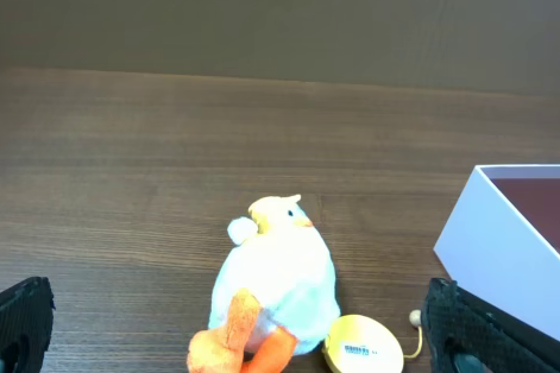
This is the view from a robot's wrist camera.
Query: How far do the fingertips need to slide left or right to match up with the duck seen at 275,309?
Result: 0.8 inches right
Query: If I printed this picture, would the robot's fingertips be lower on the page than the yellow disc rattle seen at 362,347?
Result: no
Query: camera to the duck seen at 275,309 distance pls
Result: 8.4 inches
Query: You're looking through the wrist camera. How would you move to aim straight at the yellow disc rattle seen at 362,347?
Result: 3.2 inches right, then 5.8 inches down
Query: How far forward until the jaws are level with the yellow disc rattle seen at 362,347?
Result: 4.0 inches
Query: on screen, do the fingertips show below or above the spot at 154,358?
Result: above
